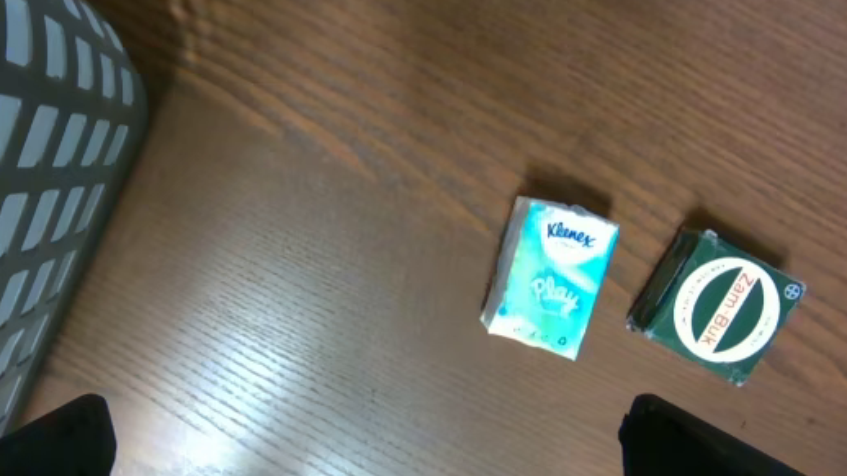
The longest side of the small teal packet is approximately 0.07 m.
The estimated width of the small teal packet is 0.05 m.
